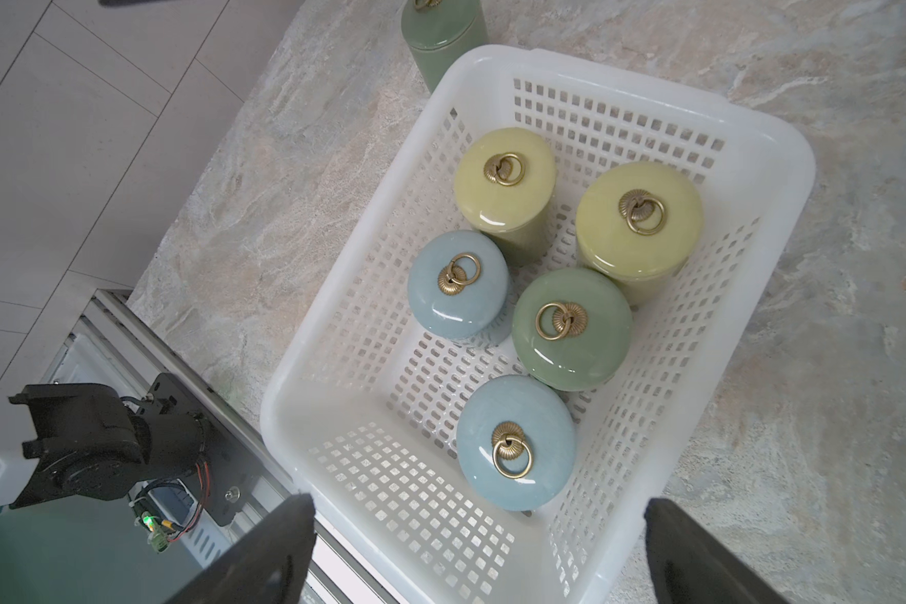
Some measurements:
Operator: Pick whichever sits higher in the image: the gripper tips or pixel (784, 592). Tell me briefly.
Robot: The gripper tips are higher in the image.
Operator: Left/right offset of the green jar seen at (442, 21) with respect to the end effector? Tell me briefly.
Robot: Roughly 1.5 inches left.
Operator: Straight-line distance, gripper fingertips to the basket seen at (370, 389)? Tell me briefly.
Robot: Distance is 11.3 inches.
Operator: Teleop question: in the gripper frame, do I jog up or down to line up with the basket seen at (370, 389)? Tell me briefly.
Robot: It's down in the gripper's frame.
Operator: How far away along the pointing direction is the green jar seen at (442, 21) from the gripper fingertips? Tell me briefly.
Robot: 13.4 inches in the pointing direction.
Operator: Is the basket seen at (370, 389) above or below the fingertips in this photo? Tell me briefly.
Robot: In the photo, the basket seen at (370, 389) is above the fingertips.
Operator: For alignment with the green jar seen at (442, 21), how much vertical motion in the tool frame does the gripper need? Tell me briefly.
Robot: Looks like 6.7 inches up.
